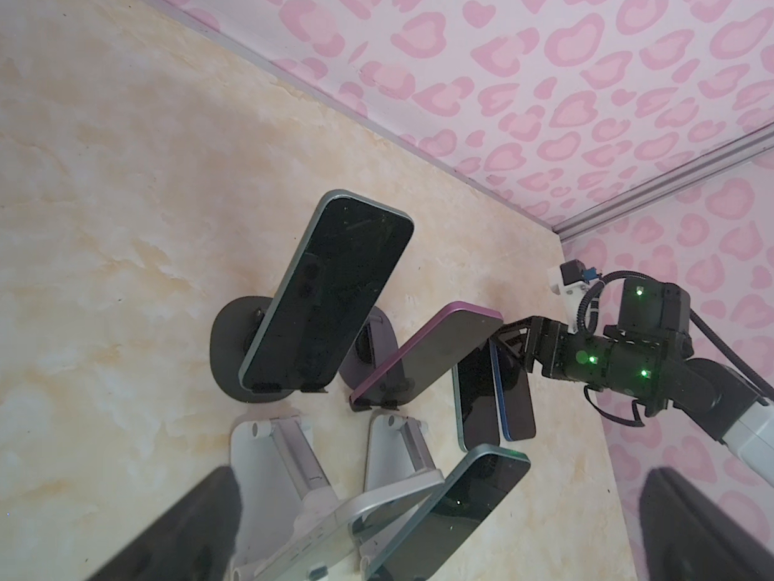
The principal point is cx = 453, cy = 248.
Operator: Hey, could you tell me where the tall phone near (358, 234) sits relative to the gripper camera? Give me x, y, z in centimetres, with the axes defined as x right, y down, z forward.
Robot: [-5.2, -1.0, 26.5]
